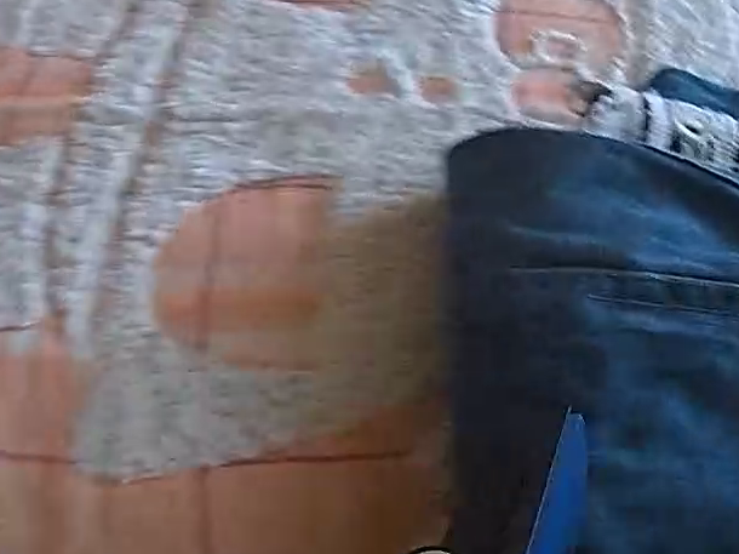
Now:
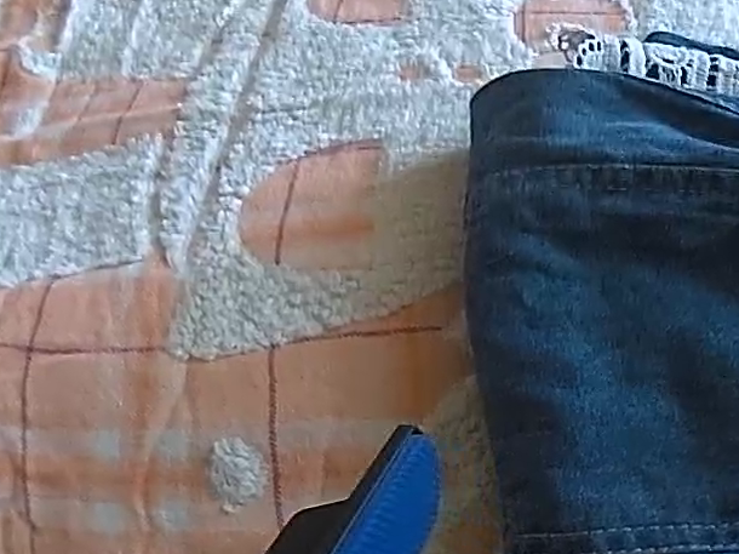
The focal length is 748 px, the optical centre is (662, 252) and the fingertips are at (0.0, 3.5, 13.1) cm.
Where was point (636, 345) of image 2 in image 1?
[662, 510]
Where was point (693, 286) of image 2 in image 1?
[726, 430]
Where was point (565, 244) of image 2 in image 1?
[579, 370]
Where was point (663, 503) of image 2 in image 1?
out of view
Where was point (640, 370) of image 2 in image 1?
[666, 542]
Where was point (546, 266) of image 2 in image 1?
[557, 398]
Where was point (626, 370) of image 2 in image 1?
[651, 542]
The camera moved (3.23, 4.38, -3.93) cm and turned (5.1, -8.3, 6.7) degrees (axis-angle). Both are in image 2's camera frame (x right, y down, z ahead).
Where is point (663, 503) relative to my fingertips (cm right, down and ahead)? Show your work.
In image 1: out of view, so can't triangulate
Depth by eye ≈ 15.4 cm
Right of the camera ≈ 0.0 cm
Down from the camera ≈ 5.4 cm
Offset = (right, down, depth) - fingertips = (0.0, 5.4, 15.4) - (0.0, 3.5, 13.1) = (0.0, 1.9, 2.3) cm
Is that point where the fingertips would close? no
